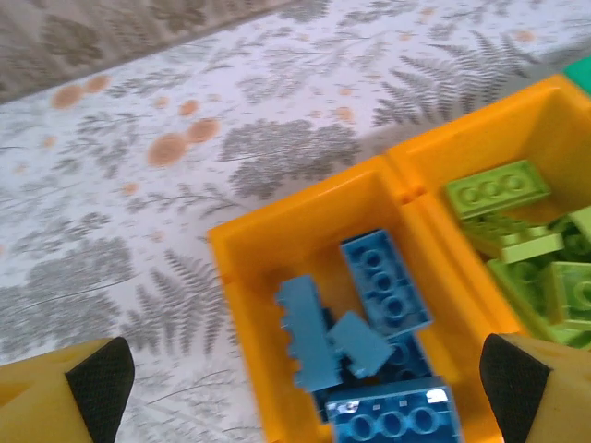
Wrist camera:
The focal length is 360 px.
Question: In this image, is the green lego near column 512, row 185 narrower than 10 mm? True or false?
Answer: false

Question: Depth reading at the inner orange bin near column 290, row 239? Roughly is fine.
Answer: ~244 mm

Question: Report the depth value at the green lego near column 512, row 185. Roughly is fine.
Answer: ~261 mm

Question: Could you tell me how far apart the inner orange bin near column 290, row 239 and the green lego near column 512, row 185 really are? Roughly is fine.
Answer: ~167 mm

